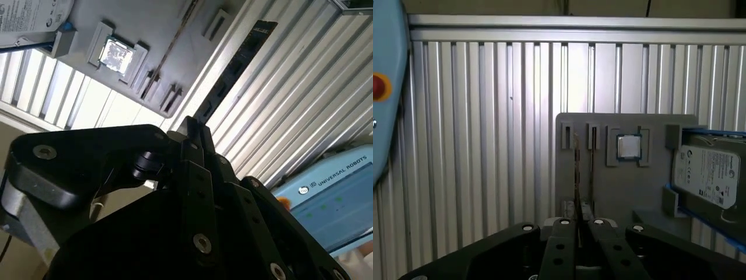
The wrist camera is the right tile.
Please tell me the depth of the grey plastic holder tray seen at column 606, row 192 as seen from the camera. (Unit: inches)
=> The depth is 13.3 inches.
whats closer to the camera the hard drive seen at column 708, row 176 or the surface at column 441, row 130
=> It's the hard drive seen at column 708, row 176.
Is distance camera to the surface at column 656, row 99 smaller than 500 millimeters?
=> yes
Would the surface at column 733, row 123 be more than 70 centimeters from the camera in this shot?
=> no
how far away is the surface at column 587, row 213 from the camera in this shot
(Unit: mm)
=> 135 millimeters.
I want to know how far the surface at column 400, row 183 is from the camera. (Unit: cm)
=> Depth: 34.2 centimeters.
